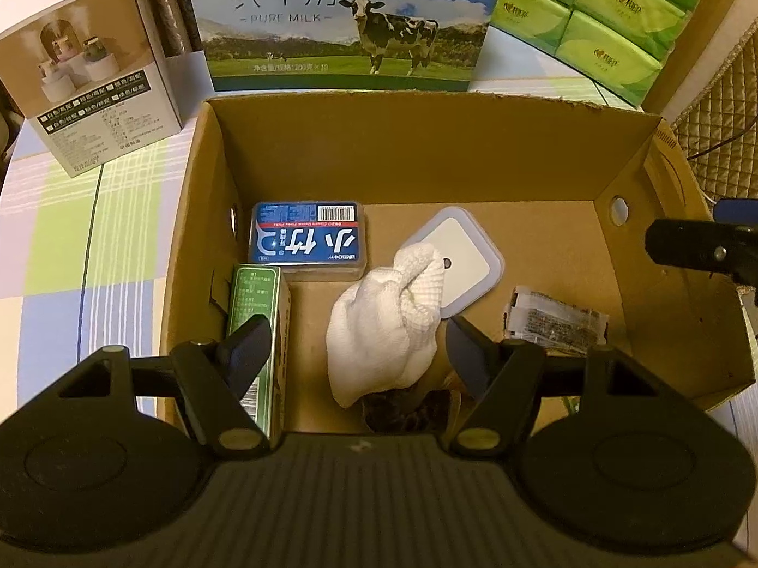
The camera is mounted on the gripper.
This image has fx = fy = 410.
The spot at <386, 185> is 0.033 m above the work surface.
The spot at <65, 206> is 0.000 m above the work surface.
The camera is 0.291 m above the work surface.
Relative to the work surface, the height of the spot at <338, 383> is 0.025 m.
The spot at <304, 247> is 0.033 m above the work surface.
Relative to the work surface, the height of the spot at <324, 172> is 0.053 m.
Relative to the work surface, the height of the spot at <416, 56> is 0.048 m.
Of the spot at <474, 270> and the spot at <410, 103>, the spot at <410, 103> is higher.
